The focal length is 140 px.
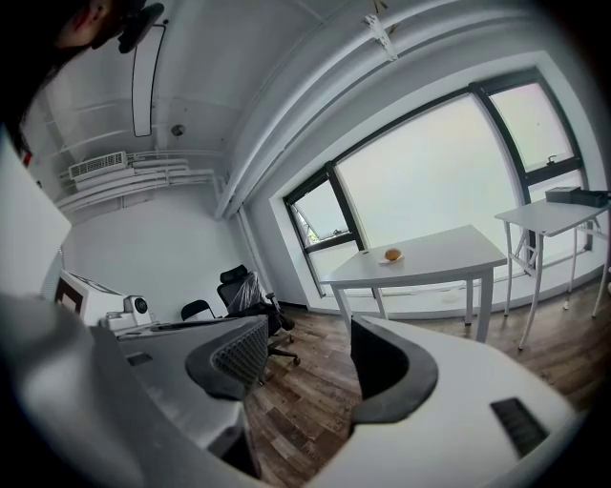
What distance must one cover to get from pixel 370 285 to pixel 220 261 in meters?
2.33

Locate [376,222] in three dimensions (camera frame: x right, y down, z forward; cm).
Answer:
(73.0, -19.8, 140.7)

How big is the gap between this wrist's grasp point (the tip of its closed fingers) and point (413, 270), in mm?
610

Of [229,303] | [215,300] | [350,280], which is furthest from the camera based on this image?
[215,300]

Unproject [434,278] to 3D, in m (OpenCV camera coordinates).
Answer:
(0.480, 0.140, 0.425)

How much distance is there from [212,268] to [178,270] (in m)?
0.54

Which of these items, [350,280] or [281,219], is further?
[281,219]

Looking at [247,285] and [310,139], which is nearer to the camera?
[310,139]

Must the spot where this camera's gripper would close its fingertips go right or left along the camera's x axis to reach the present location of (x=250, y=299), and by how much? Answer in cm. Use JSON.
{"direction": "left", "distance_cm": 59.8}

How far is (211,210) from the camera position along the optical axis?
2243 mm

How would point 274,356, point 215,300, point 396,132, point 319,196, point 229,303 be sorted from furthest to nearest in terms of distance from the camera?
point 215,300 → point 319,196 → point 229,303 → point 274,356 → point 396,132

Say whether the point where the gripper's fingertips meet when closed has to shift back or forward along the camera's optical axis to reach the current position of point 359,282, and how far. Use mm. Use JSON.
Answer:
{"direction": "forward", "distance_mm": 560}

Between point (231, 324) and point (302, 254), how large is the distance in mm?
2013

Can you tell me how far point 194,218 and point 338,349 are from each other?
2707mm

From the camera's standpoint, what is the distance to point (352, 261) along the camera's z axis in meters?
1.02

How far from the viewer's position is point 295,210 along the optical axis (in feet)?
6.92

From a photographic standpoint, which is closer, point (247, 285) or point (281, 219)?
point (247, 285)

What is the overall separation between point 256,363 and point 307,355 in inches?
57.45

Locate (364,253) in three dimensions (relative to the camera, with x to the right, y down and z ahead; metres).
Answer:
(0.469, 0.094, 1.122)

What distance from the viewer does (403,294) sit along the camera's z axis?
136.8cm

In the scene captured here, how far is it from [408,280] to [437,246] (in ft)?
1.05

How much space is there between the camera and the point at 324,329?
1.48 metres

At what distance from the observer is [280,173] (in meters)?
1.66

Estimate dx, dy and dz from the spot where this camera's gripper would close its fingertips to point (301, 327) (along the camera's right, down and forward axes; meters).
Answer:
(-0.059, 1.040, 1.566)

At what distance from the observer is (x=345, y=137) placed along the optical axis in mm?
1080

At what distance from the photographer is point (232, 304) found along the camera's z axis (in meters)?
1.39

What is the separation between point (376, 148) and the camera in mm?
1172
